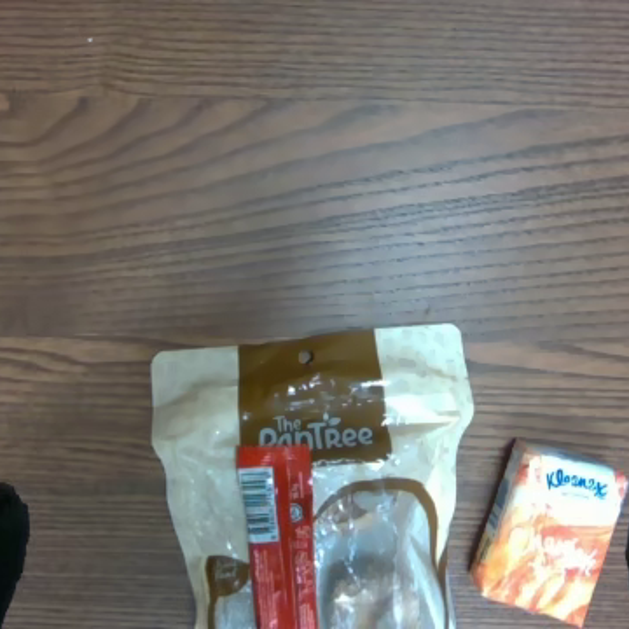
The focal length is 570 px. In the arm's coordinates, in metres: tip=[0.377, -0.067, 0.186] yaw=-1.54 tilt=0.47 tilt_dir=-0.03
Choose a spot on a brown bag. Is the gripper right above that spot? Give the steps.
Brown bag: at (315, 402)
Going straight down, the gripper lands at: (303, 391)
Error right in the image: about 0.005 m
Error up in the image: about -0.005 m
Image right, in the arm's axes = (cos(yaw), sin(yaw)) = (cos(-1.54), sin(-1.54)) = (0.031, -1.000)
Image up, in the arm's axes = (-sin(yaw), cos(yaw)) = (1.000, 0.031)
Move = error right * image right + error up * image up = 0.005 * (0.031, -1.000) + (-0.005) * (1.000, 0.031) = (-0.005, -0.005) m
New position = tip + move = (0.377, -0.067) + (-0.005, -0.005) = (0.372, -0.072) m
Distance to move = sqrt((-0.005)^2 + (-0.005)^2) = 0.007 m
Lined up (within 0.02 m)? 0.007 < 0.02, so yes
